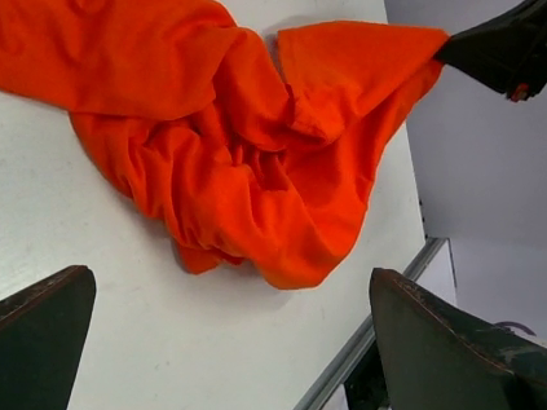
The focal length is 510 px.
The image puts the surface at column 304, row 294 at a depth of fifty-two centimetres.
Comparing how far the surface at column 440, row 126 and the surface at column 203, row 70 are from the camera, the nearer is the surface at column 203, row 70.
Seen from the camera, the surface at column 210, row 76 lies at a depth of thirty-five centimetres.
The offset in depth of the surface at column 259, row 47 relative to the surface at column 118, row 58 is eight centimetres.
